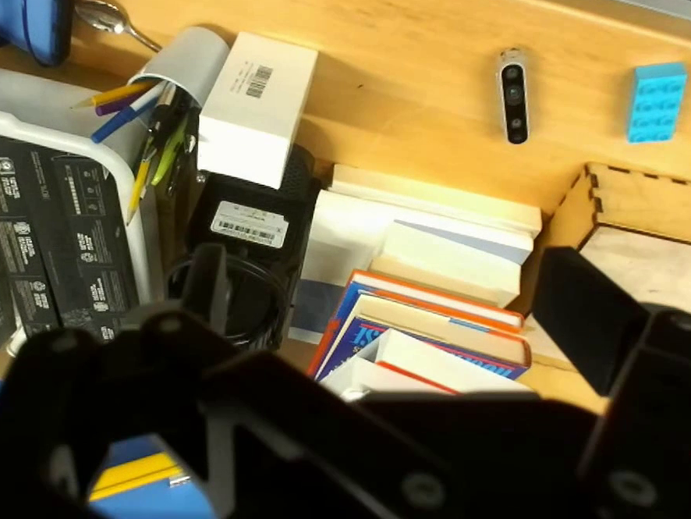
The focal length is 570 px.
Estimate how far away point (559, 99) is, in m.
0.507
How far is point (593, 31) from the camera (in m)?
0.462
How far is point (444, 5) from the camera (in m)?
0.465
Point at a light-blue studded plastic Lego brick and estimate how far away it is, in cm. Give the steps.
Pixel: (660, 79)
Opposite edges: (652, 141), (662, 64)
Size in pixels = √((662 − 652)² + (141 − 64)²) = 78 px
Physical size ≈ 6.7 cm
Depth = focal length × physical size / size in pixels = 570 × 6.7 / 78 = 49.0 cm
